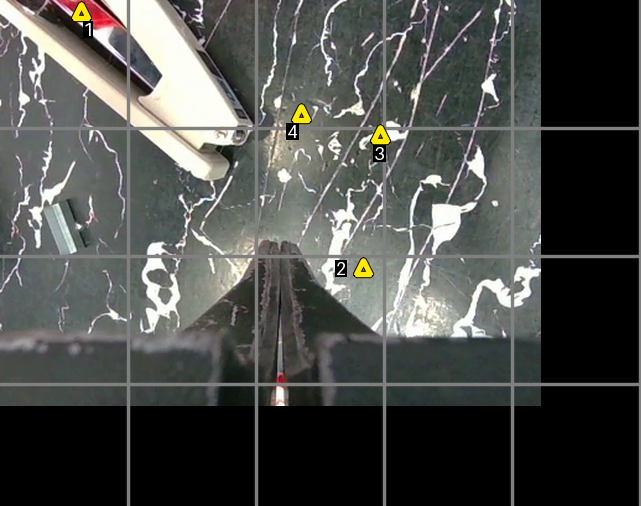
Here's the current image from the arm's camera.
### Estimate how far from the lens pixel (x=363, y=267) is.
238 mm

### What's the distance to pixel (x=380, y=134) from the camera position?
224 mm

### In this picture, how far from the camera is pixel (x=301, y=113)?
236 mm

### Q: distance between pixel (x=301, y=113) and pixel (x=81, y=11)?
121 mm

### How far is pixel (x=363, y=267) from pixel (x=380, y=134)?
66 mm

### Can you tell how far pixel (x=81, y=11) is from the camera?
241 mm

